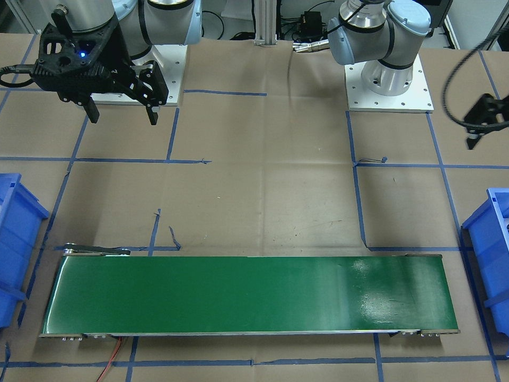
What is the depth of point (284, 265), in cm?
76.8
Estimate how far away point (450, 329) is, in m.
0.720
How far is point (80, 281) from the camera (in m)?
0.727
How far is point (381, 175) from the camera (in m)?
0.977
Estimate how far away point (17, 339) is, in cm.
74.0
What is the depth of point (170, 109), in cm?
105.0
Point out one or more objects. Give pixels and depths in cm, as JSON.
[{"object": "red black wire pair", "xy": [120, 340], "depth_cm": 73.3}, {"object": "aluminium frame post", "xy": [265, 10], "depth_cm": 108.9}]
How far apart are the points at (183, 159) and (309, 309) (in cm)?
51.1
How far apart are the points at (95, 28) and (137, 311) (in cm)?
50.5
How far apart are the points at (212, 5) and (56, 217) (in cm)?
193.3
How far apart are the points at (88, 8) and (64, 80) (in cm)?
8.5
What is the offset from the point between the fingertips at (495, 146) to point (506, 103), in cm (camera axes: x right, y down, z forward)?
-3.2, -5.0, -8.7
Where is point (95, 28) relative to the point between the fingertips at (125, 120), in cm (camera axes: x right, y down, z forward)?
3.3, -7.7, -15.3
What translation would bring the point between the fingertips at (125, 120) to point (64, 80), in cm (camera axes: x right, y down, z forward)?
1.1, -0.9, -17.4
